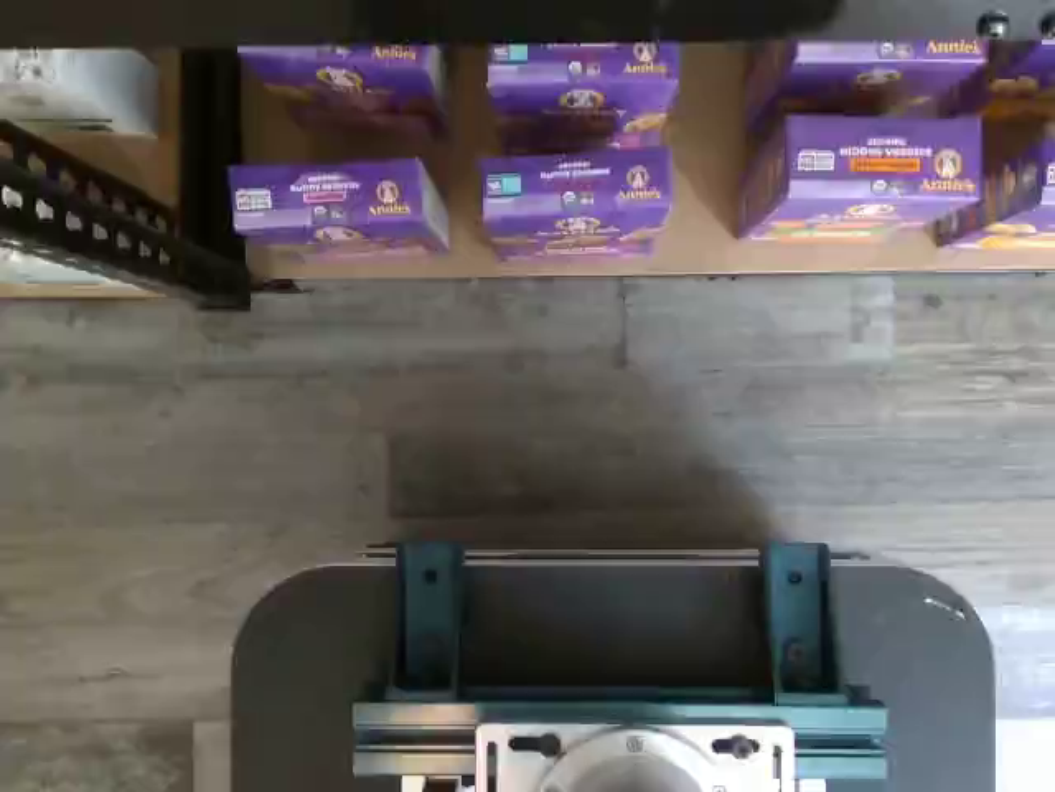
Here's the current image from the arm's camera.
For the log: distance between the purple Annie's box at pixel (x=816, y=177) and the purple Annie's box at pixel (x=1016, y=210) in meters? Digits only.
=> 0.172
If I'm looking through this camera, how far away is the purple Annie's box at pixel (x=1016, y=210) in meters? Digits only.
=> 0.772
